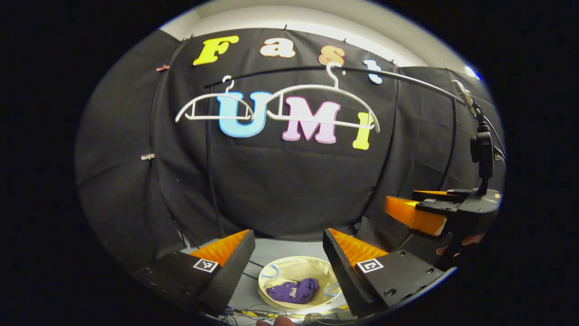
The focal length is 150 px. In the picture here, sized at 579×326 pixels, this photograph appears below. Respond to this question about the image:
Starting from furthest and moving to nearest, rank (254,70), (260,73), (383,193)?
(383,193) > (254,70) > (260,73)

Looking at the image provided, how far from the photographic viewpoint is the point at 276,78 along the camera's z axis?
723 millimetres

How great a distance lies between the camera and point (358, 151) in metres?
0.910

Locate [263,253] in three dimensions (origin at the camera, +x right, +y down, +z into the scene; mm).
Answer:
(-208, 824, 937)

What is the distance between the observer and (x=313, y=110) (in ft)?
2.648

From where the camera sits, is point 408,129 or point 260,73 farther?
point 408,129

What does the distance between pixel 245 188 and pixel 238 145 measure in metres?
0.316

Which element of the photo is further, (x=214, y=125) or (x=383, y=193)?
(x=383, y=193)

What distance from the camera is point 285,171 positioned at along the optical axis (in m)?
0.868

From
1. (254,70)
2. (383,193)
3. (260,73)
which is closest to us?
(260,73)

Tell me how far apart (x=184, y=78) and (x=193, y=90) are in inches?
5.82

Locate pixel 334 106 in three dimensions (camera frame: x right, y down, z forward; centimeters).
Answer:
(27.2, -39.3, 79.2)

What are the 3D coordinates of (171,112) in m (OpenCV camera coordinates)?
(-0.747, -0.369, 0.631)

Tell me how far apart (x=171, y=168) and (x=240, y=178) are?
19.94 inches

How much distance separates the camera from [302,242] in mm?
1077

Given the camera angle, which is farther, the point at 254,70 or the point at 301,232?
the point at 301,232

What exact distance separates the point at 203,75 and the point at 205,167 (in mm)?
668

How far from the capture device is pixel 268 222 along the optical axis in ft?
3.194

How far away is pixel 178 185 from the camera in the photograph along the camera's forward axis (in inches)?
30.58

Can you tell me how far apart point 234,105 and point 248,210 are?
0.780m

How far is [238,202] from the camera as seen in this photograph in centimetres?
91.3

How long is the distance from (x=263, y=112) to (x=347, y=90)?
1.819ft

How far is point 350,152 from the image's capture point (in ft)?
2.954
